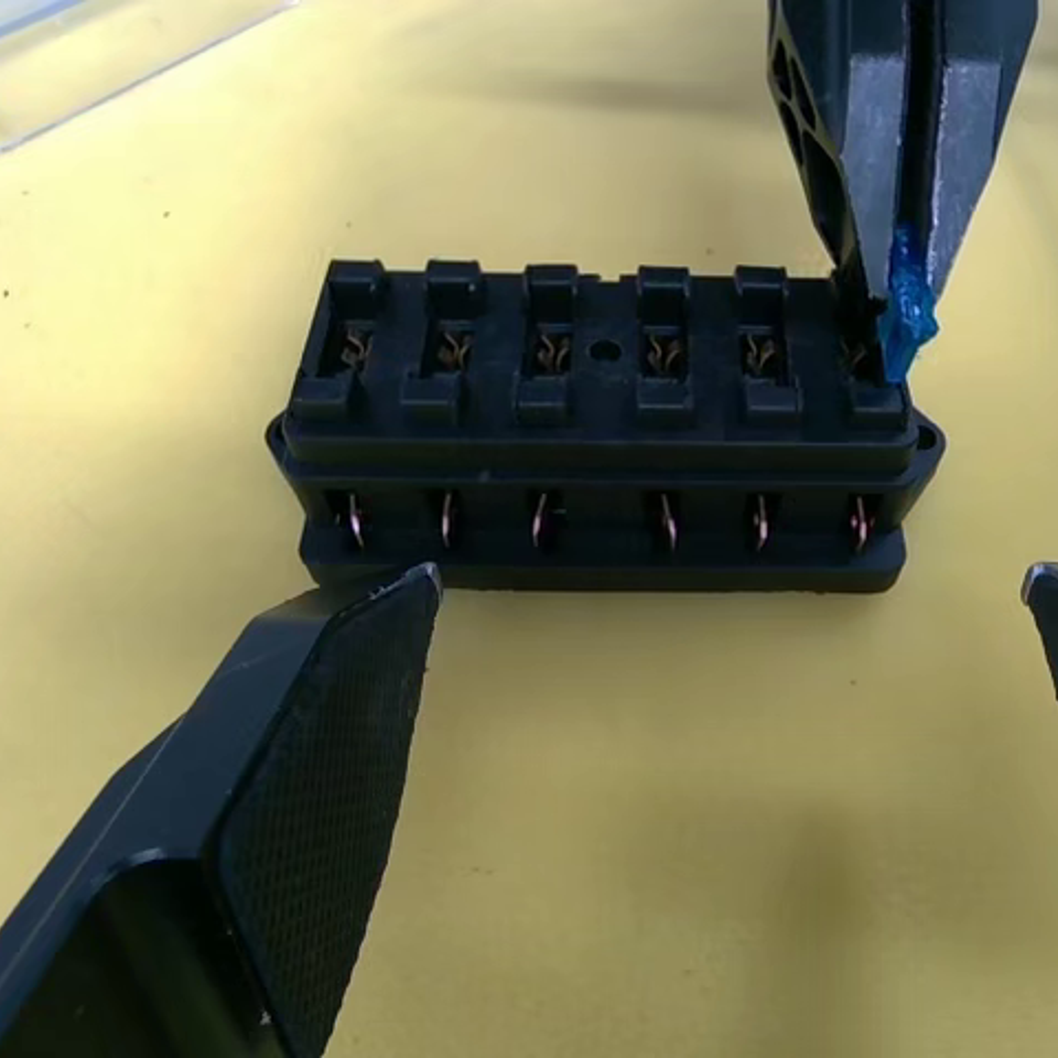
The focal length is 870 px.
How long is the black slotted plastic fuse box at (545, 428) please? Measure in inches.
4.0 in
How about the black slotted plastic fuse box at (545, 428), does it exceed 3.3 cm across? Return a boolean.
true
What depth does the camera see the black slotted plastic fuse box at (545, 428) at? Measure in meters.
0.125 m
